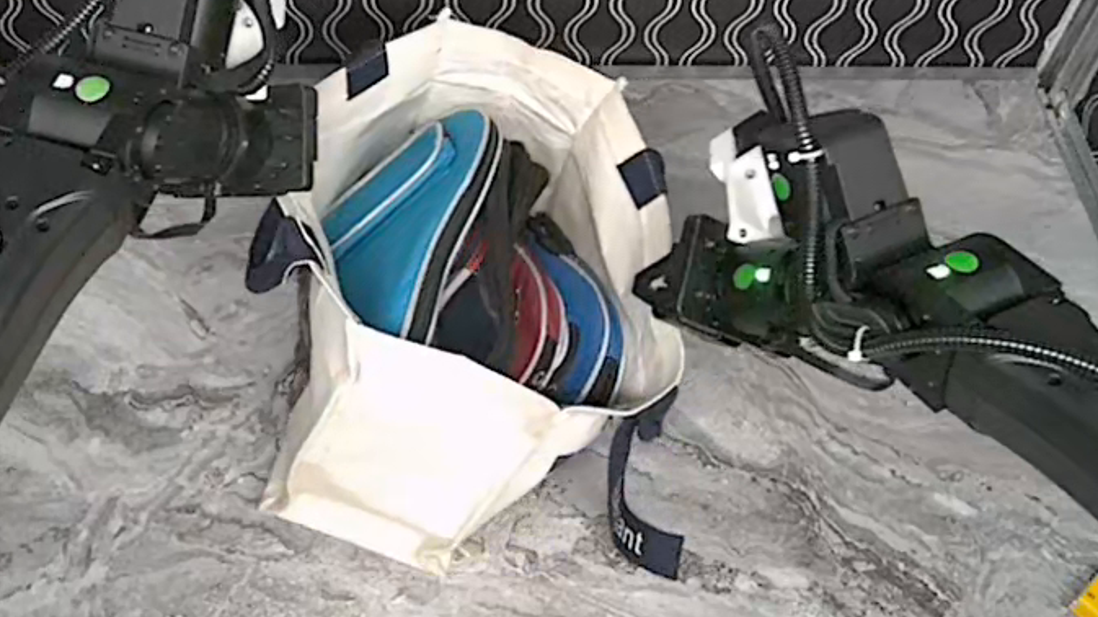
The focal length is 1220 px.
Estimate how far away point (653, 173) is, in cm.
85.7
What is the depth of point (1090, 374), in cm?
52.5
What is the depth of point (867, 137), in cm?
63.4
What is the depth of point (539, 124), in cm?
94.1
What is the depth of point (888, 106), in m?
1.203
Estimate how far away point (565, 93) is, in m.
0.890
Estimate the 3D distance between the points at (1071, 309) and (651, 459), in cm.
44.2
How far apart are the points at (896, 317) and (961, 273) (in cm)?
3.9
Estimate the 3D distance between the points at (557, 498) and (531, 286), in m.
0.175
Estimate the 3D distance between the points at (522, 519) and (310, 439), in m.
0.214
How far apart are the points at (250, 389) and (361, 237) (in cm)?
19.5
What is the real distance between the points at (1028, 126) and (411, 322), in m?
0.745
